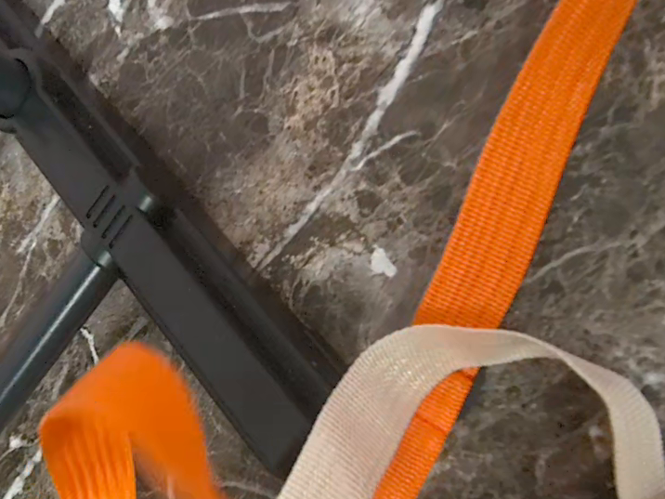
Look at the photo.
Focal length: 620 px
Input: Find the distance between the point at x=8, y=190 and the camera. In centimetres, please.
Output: 26.9 centimetres.
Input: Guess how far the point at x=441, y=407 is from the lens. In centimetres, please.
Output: 18.2 centimetres.
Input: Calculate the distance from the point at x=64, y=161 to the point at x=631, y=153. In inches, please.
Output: 7.4 inches.
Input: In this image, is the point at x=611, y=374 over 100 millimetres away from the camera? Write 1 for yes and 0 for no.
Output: 1
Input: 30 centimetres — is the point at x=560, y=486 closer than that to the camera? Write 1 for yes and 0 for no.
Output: 1
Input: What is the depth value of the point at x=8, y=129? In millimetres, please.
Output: 239 millimetres.
